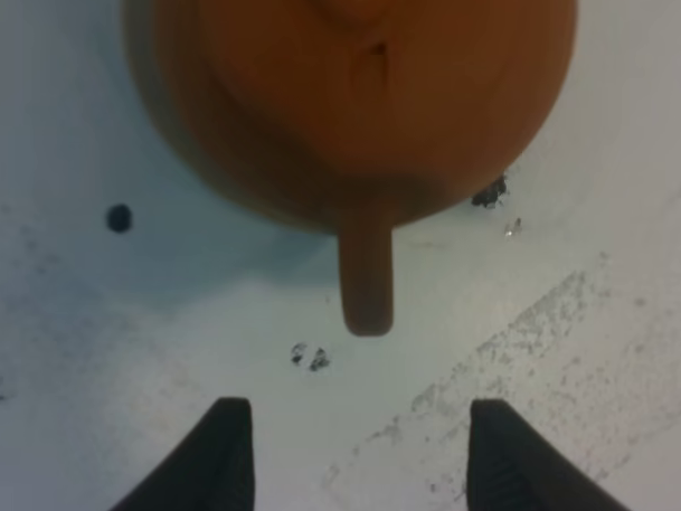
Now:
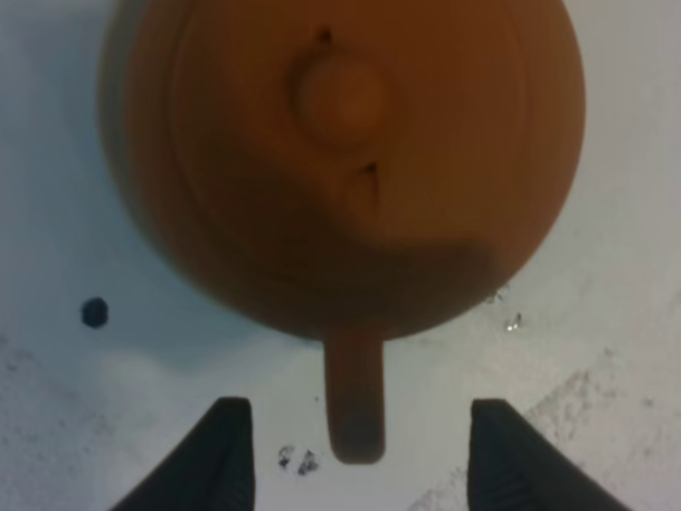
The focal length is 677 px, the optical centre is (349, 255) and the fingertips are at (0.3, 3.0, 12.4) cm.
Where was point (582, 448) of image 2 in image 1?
[577, 346]
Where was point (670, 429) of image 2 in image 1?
[661, 327]
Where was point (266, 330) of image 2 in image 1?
[280, 229]
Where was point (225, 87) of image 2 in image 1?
out of view
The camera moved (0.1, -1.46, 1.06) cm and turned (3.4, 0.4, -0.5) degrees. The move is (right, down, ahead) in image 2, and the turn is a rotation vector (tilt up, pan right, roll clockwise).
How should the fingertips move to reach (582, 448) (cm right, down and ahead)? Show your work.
Same point in image 1: (577, 346)
Lens distortion: small
Without the rotation = (577, 346) rotated by (-3.4, -0.4, 0.5) degrees = (573, 389)
Disparity in y = 389 - 448 = -59 px
Pixels from centre = 389 - 255 = 134 px
Depth = (focal length · move down - pixels from centre · move ahead) / disparity = (677 · (-1.46) - 134 · 1.06) / (-59) = (-988.42 - 142.04) / (-59) = -1130.46 / (-59) = 19.2 cm
Right of the camera = (x - centre x) · depth / focal length = (582 - 349) · 19.2 / 677 = 6.6 cm
Down from the camera = (y - centre y) · depth / focal length = (448 - 255) · 19.2 / 677 = 5.5 cm
From the fingertips = (right, down, depth) - fingertips = (6.6, 5.5, 19.2) - (0.3, 3.0, 12.4) = (6.3, 2.5, 6.8) cm
Between the fingers? no
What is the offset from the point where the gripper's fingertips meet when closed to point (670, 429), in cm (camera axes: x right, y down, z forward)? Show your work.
Same point in image 1: (661, 327)
Lens distortion: small
Without the rotation = (661, 327) rotated by (-3.4, -0.4, 0.5) degrees = (657, 370)
Disparity in y = 370 - 429 = -59 px
Pixels from centre = 370 - 255 = 115 px
Depth = (focal length · move down - pixels from centre · move ahead) / disparity = (677 · (-1.46) - 115 · 1.06) / (-59) = (-988.42 - 121.9) / (-59) = -1110.32 / (-59) = 18.8 cm
Right of the camera = (x - centre x) · depth / focal length = (670 - 349) · 18.8 / 677 = 8.9 cm
Down from the camera = (y - centre y) · depth / focal length = (429 - 255) · 18.8 / 677 = 4.8 cm
From the fingertips = (right, down, depth) - fingertips = (8.9, 4.8, 18.8) - (0.3, 3.0, 12.4) = (8.6, 1.8, 6.4) cm
Between the fingers? no
